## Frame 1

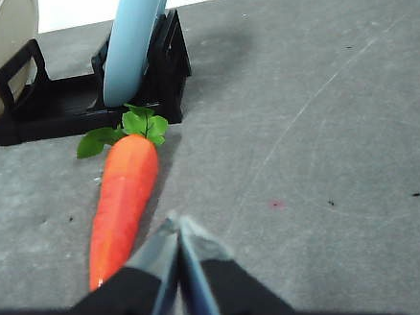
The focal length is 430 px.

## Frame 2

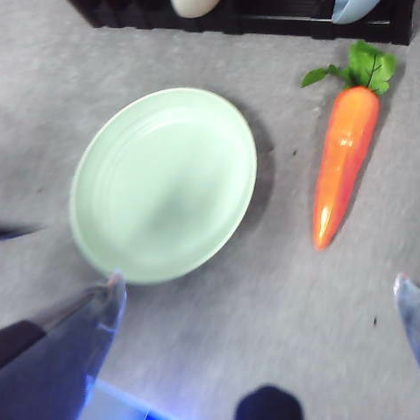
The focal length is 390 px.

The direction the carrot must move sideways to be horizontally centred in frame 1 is right.
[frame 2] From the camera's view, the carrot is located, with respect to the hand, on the right.
